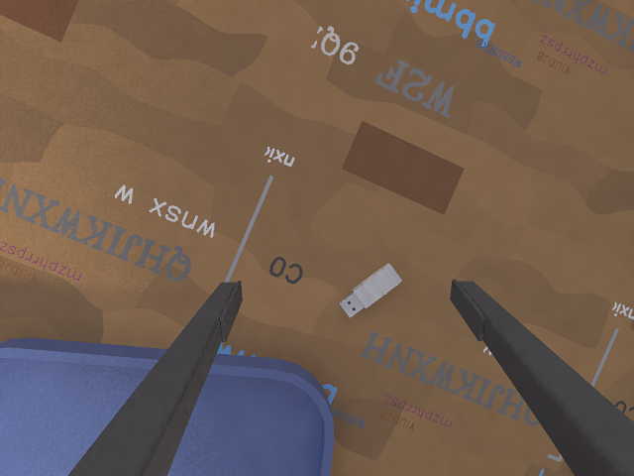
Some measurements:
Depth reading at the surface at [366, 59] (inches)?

9.6 in

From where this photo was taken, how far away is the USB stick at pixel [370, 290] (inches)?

9.5 in

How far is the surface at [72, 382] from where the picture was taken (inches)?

9.2 in

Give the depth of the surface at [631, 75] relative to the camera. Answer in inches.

10.1 in

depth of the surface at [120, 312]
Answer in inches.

9.4 in

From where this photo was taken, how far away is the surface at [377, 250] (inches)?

9.8 in

